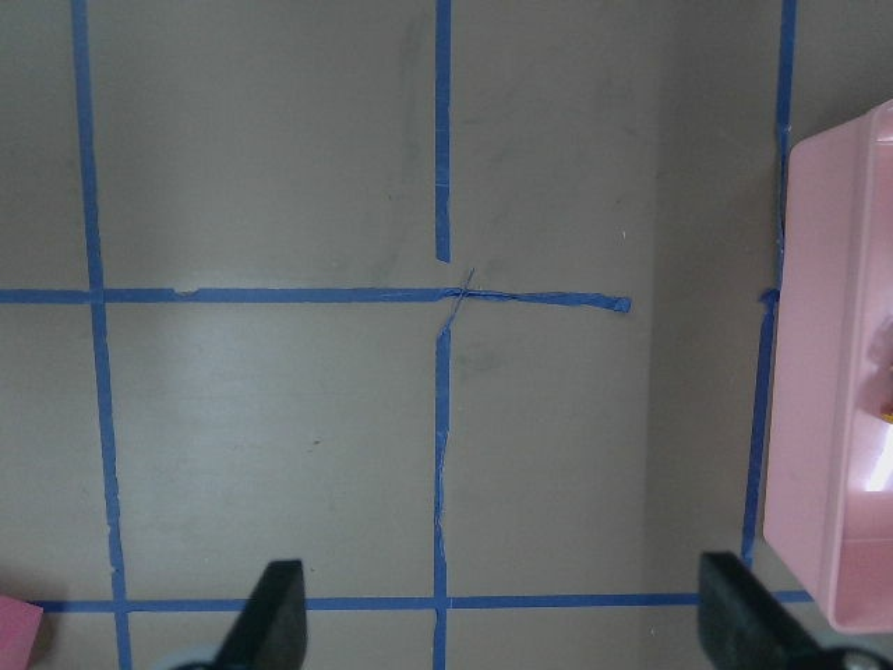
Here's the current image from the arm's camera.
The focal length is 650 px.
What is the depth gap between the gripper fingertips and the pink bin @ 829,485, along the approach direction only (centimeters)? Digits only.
23.5
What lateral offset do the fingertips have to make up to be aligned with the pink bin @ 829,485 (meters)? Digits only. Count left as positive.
-0.223
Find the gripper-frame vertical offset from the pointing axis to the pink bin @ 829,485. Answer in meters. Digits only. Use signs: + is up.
-0.057
